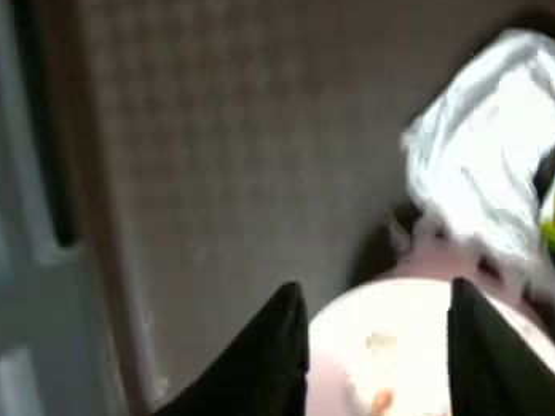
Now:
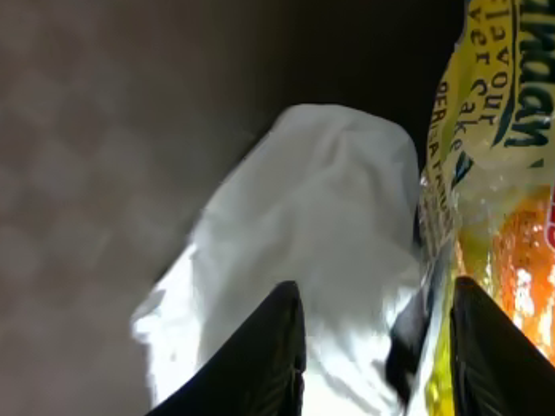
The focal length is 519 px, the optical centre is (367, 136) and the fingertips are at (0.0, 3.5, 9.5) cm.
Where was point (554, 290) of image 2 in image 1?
out of view
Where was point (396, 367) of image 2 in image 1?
[538, 181]
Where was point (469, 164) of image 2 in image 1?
out of view
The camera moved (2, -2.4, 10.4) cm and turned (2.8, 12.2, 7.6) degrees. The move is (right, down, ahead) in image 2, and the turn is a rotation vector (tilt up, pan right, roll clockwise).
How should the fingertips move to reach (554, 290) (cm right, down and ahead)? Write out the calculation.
Match in image 1: out of view, so can't triangulate
Estimated depth ≈ 10.2 cm
Right of the camera = (x − centre x) × depth ÷ focal length = (554 − 367) × 10.2 ÷ 519 = 3.7 cm
Down from the camera = (y − centre y) × depth ÷ focal length = (290 − 136) × 10.2 ÷ 519 = 3.0 cm
From the fingertips = (right, down, depth) − fingertips = (3.7, 3.0, 10.2) − (0.0, 3.5, 9.5) = (3.7, -0.5, 0.7) cm
Between the fingers? maybe
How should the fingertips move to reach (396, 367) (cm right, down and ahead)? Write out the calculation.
Match in image 1: (538, 181)
Lens distortion: small
Without the rotation = (538, 181) rotated by (-2.8, -12.2, -7.6) degrees = (428, 189)
Parallax in y = 189 − 367 = -178 px
Pixels from centre = 189 − 136 = 53 px
Depth = (focal length × move down − pixels from centre × move ahead) ÷ parallax = (519 × (-2.4) − 53 × 10.4) ÷ (-178) = (-1245.6 − 551.2) ÷ (-178) = -1796.8 ÷ (-178) = 10.1 cm
Right of the camera = (x − centre x) × depth ÷ focal length = (396 − 367) × 10.1 ÷ 519 = 0.6 cm
Down from the camera = (y − centre y) × depth ÷ focal length = (367 − 136) × 10.1 ÷ 519 = 4.5 cm
From the fingertips = (right, down, depth) − fingertips = (0.6, 4.5, 10.1) − (0.0, 3.5, 9.5) = (0.6, 1.0, 0.6) cm
Between the fingers? maybe
